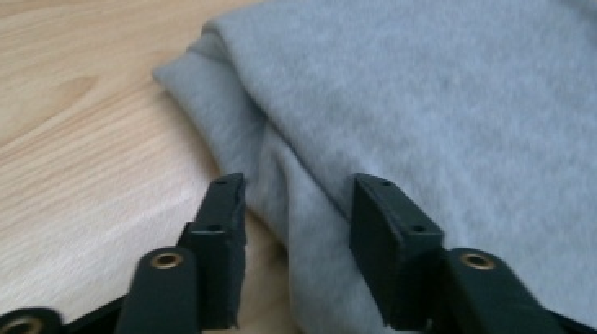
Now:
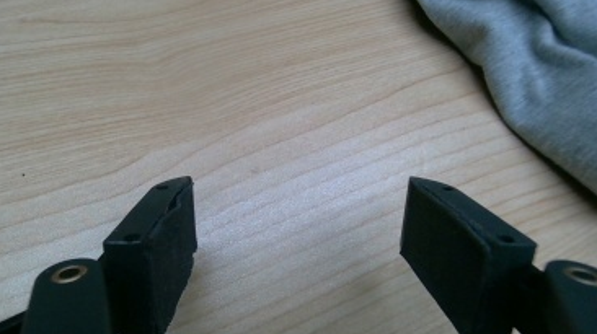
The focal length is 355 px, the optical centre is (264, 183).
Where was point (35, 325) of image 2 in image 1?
on the gripper
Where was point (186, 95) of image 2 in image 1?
out of view
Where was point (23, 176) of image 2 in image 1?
out of view
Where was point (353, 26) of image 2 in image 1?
[45, 215]
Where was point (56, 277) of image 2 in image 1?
on the gripper
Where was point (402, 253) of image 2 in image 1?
on the gripper
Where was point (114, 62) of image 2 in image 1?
out of view
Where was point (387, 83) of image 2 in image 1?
hidden
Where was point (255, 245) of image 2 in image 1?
out of view
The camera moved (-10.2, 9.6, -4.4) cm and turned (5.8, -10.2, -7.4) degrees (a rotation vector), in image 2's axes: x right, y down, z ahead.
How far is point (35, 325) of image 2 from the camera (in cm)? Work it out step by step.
In image 1: it moves with the camera, so can't triangulate
Depth ≈ 5.3 cm
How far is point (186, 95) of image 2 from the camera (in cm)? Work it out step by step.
In image 1: out of view, so can't triangulate
Depth ≈ 14.8 cm
